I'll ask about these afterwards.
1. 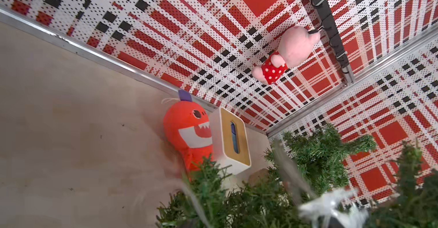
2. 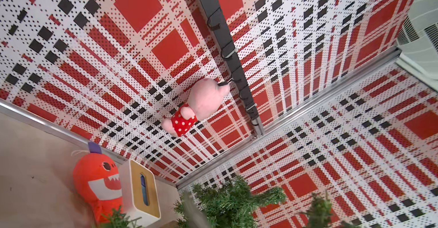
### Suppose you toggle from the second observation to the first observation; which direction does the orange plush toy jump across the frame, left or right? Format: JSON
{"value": "right"}

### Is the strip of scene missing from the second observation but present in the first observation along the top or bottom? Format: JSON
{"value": "bottom"}

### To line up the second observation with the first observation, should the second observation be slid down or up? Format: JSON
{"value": "up"}

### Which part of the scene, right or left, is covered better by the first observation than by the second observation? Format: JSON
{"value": "left"}

